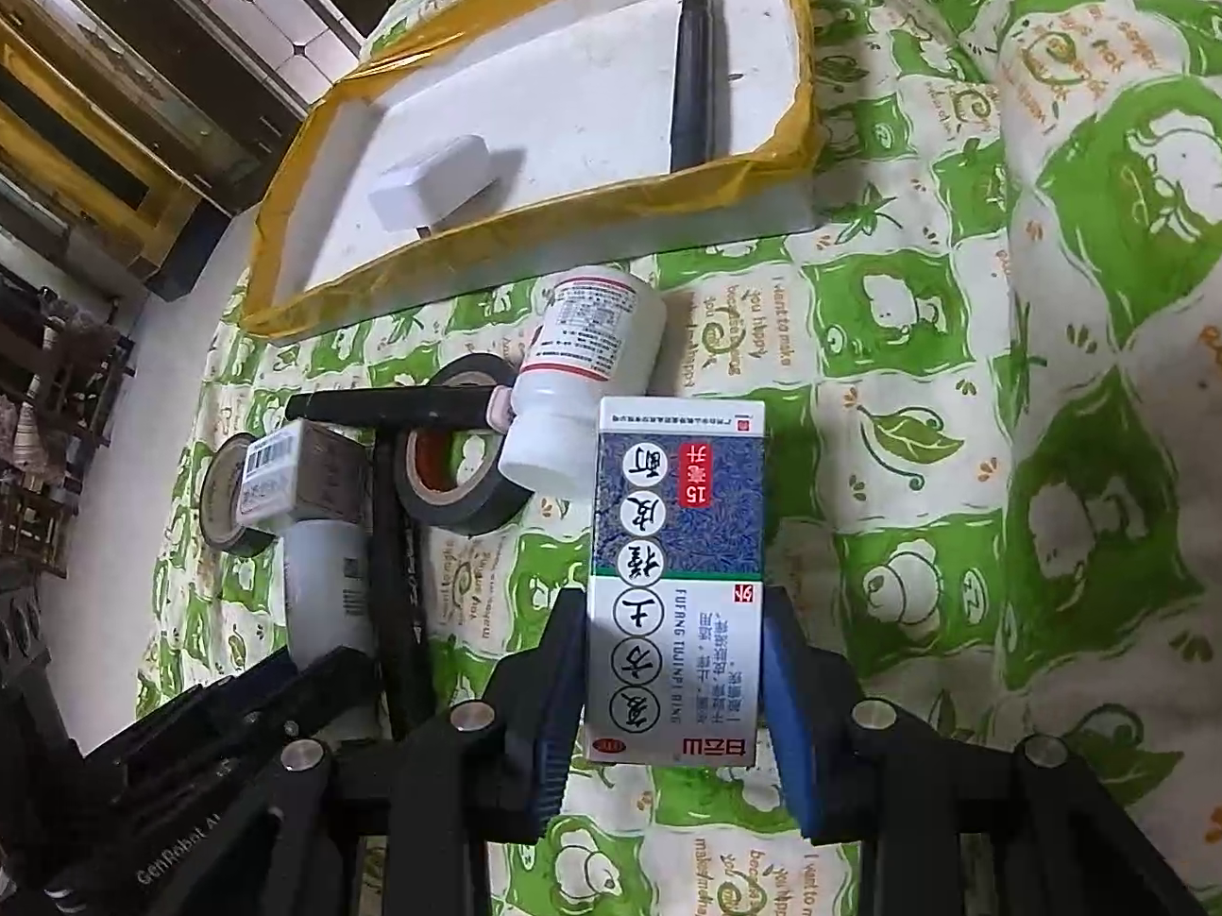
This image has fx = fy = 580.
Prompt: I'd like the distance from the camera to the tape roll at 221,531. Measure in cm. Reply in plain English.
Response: I'd estimate 21.9cm.

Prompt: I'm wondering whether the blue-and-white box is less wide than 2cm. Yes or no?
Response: No

